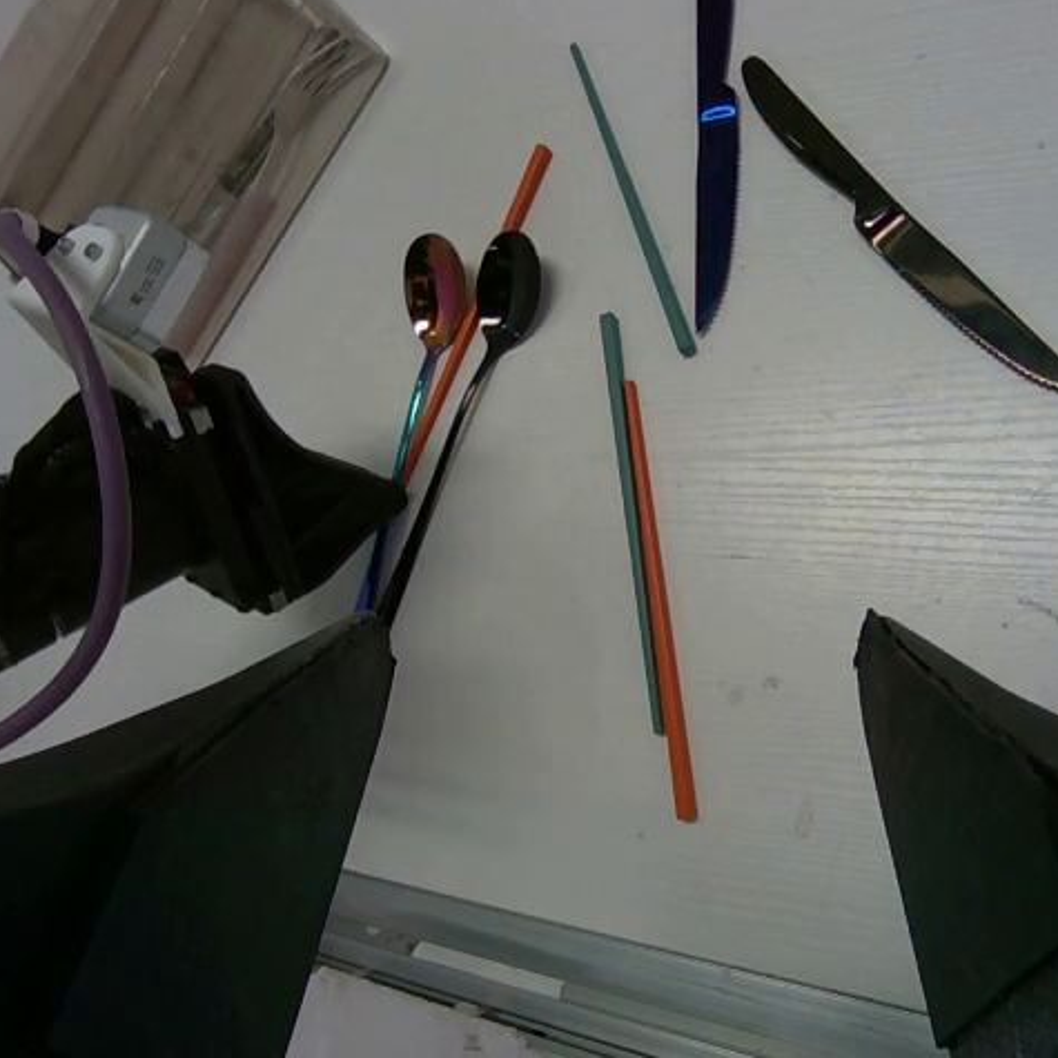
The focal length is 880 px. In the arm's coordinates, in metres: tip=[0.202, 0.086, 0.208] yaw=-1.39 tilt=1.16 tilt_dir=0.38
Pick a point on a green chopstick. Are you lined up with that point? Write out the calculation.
Green chopstick: pixel (631, 201)
Where the gripper would land if it went straight down: (859, 692)
Offset right in the image ≈ -0.093 m
Offset up in the image ≈ 0.225 m
Image right, in the arm's axes = (cos(yaw), sin(yaw)) = (cos(-1.39), sin(-1.39)) = (0.180, -0.984)
Image up, in the arm's axes = (-sin(yaw), cos(yaw)) = (0.984, 0.180)
Move = offset right * image right + offset up * image up = -0.093 * (0.180, -0.984) + 0.225 * (0.984, 0.180) = (0.205, 0.132) m
Target = tip + move = (0.202, 0.086) + (0.205, 0.132) = (0.407, 0.218) m
Length of the move = sqrt(0.205^2 + 0.132^2) = 0.244 m
Lined up (within 0.02 m)? 0.244 >= 0.02, so no
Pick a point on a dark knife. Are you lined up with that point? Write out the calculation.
Dark knife: pixel (916, 234)
Where the gripper would land if it went straight down: (859, 692)
Offset right in the image ≈ 0.033 m
Offset up in the image ≈ 0.176 m
Image right, in the arm's axes = (cos(yaw), sin(yaw)) = (cos(-1.39), sin(-1.39)) = (0.180, -0.984)
Image up, in the arm's axes = (-sin(yaw), cos(yaw)) = (0.984, 0.180)
Move = offset right * image right + offset up * image up = 0.033 * (0.180, -0.984) + 0.176 * (0.984, 0.180) = (0.179, -0.001) m
Target = tip + move = (0.202, 0.086) + (0.179, -0.001) = (0.381, 0.085) m
Length of the move = sqrt(0.179^2 + (-0.001)^2) = 0.179 m
Lined up (within 0.02 m)? 0.179 >= 0.02, so no
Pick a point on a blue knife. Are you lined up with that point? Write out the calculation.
Blue knife: pixel (716, 168)
Where the gripper would land if it went straight down: (859, 692)
Offset right in the image ≈ -0.051 m
Offset up in the image ≈ 0.229 m
Image right, in the arm's axes = (cos(yaw), sin(yaw)) = (cos(-1.39), sin(-1.39)) = (0.180, -0.984)
Image up, in the arm's axes = (-sin(yaw), cos(yaw)) = (0.984, 0.180)
Move = offset right * image right + offset up * image up = -0.051 * (0.180, -0.984) + 0.229 * (0.984, 0.180) = (0.216, 0.091) m
Target = tip + move = (0.202, 0.086) + (0.216, 0.091) = (0.418, 0.177) m
Length of the move = sqrt(0.216^2 + 0.091^2) = 0.234 m
Lined up (within 0.02 m)? 0.234 >= 0.02, so no
